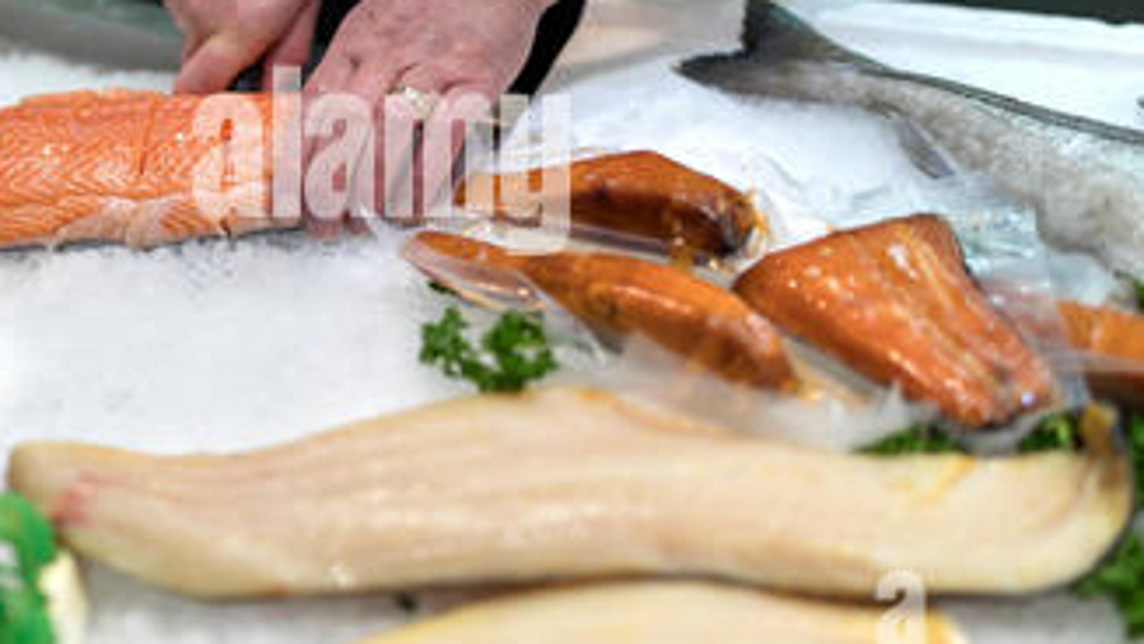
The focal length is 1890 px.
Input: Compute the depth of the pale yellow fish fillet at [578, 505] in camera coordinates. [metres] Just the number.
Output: 0.688
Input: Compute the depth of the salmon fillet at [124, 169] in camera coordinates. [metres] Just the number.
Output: 0.882
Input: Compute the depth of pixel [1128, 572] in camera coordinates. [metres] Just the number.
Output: 0.673
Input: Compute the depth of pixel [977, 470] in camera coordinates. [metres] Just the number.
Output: 0.704
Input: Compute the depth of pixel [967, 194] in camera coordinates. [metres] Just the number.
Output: 0.861
